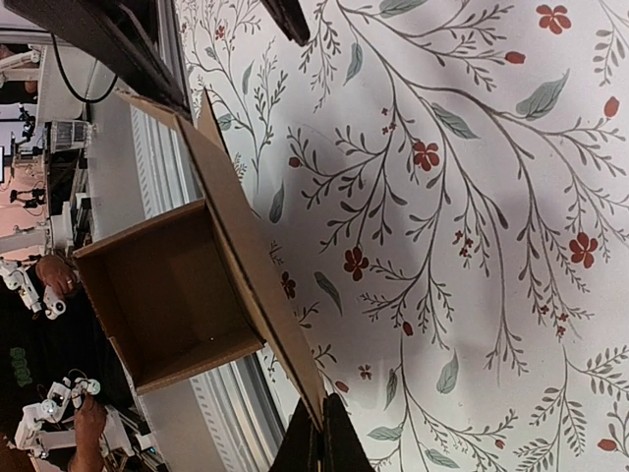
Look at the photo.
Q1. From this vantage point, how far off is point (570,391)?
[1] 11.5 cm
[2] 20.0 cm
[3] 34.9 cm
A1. 1

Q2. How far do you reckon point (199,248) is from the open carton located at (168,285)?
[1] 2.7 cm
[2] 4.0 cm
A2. 2

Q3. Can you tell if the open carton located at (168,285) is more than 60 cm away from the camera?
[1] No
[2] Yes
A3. 1

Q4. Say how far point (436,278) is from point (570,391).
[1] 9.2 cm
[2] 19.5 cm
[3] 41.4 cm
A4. 1

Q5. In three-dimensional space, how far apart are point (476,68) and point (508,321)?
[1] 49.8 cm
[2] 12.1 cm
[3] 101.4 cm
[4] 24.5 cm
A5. 2

